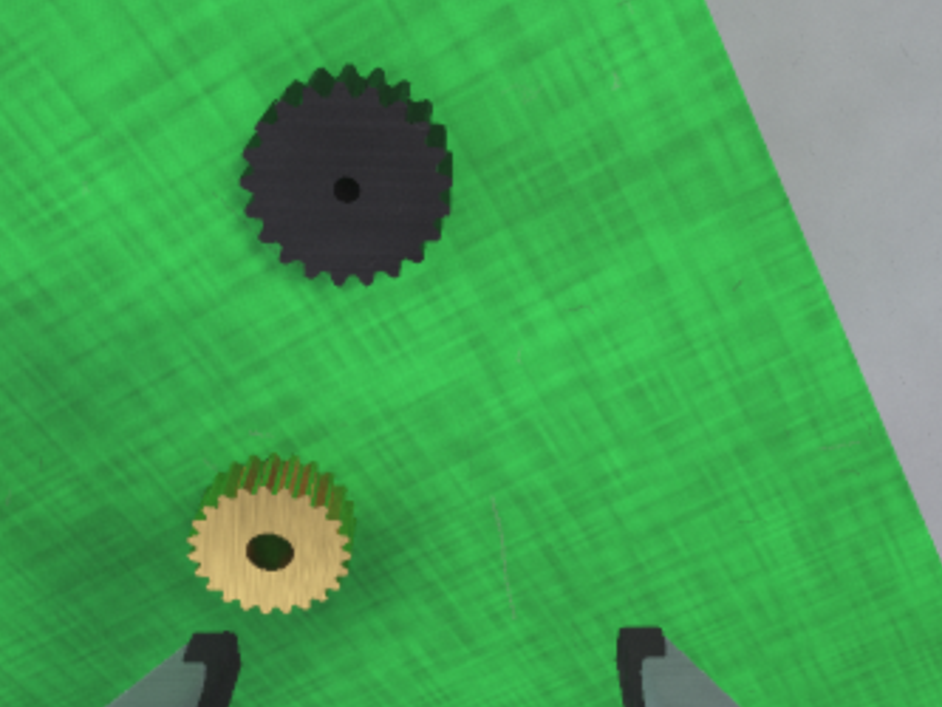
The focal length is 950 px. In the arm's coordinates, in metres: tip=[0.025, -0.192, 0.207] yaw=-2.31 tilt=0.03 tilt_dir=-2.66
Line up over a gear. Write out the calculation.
Gear: pixel (363, 151)
Going straight down, the gripper lands at: (440, 296)
Offset right in the image ≈ -0.015 m
Offset up in the image ≈ 0.046 m
Image right, in the arm's axes = (cos(yaw), sin(yaw)) = (cos(-2.31), sin(-2.31)) = (-0.674, -0.739)
Image up, in the arm's axes = (-sin(yaw), cos(yaw)) = (0.739, -0.674)
Move = offset right × image right + offset up × image up = -0.015 × (-0.674, -0.739) + 0.046 × (0.739, -0.674) = (0.044, -0.020) m
Goal = tip + move = (0.025, -0.192) + (0.044, -0.020) = (0.069, -0.212) m
Length of the move = √(0.044² + (-0.020)²) = 0.048 m
Lined up to begin with (within 0.02 m)? 0.048 ≥ 0.02, so no
